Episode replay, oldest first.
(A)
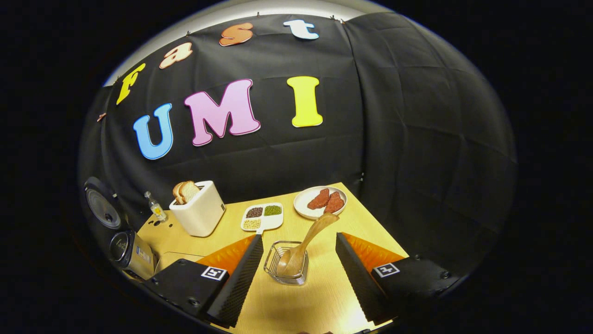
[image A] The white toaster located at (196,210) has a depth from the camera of forty centimetres.
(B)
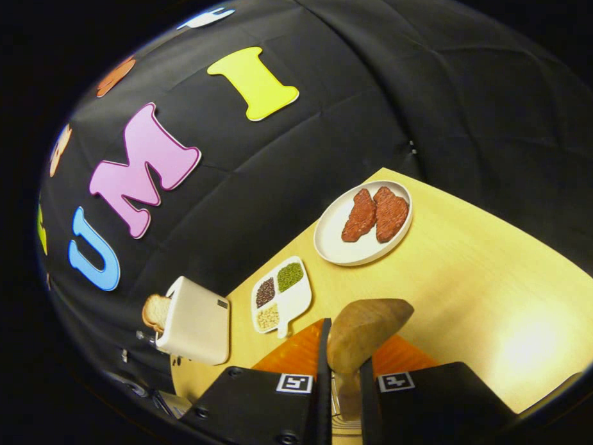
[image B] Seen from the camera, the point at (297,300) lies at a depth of thirty-three centimetres.
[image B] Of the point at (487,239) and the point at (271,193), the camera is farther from the point at (271,193).
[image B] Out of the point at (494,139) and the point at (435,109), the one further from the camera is the point at (435,109).
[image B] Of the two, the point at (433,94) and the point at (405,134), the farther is the point at (405,134).
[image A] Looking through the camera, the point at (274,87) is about sixty-three centimetres away.
